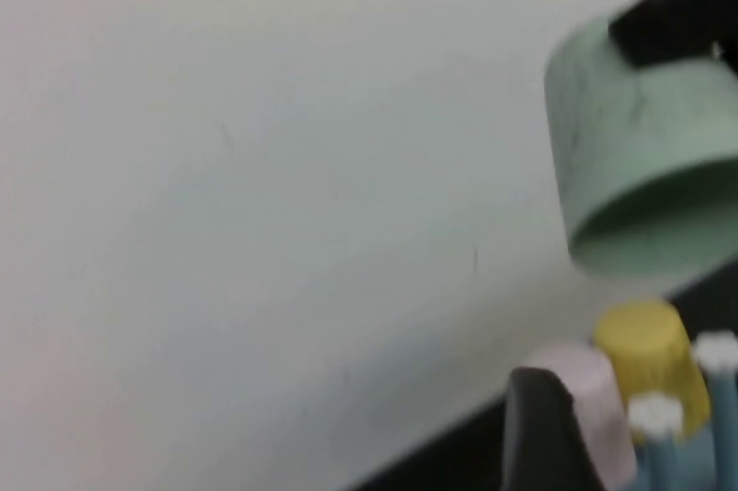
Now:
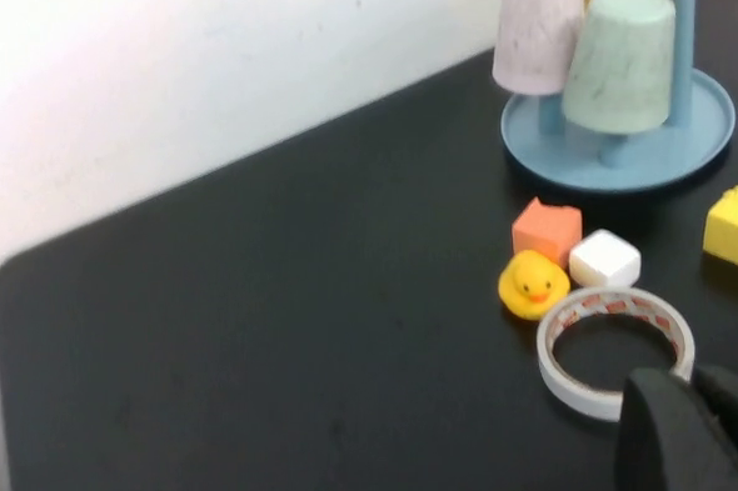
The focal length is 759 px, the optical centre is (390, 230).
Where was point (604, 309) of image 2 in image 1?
out of view
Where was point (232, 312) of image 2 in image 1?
out of view
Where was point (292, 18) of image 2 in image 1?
[272, 407]
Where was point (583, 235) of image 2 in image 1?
out of view
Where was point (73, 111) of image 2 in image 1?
out of view
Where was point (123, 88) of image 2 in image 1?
out of view
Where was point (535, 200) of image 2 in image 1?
out of view
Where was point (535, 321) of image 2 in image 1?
out of view
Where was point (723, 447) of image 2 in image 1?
on the gripper
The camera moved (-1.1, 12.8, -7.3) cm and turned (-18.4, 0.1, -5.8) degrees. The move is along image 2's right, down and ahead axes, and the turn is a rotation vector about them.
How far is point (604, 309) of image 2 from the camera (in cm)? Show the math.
Match in image 1: out of view, so can't triangulate
Depth by eye ≈ 52.8 cm
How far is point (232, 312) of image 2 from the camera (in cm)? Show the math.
Match in image 1: out of view, so can't triangulate
Depth by eye ≈ 58.8 cm
